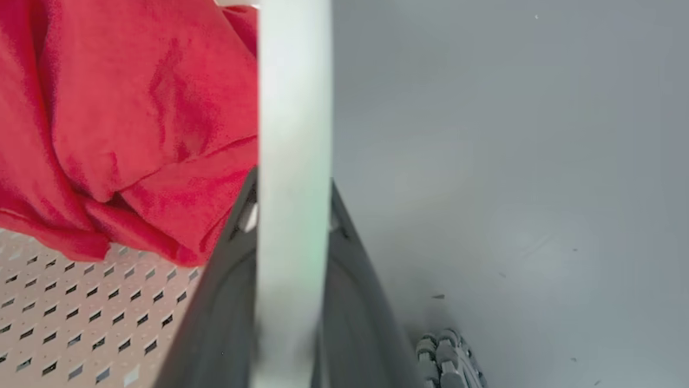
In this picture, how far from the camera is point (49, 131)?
Close to 18.8 cm.
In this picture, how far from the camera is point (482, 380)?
Close to 52.4 cm.
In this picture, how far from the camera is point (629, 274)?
Close to 48.0 cm.
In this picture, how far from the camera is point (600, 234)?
Close to 47.1 cm.
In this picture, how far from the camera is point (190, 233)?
Close to 21.7 cm.
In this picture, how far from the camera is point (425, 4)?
Close to 41.8 cm.
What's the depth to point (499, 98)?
Maybe 43.9 cm.
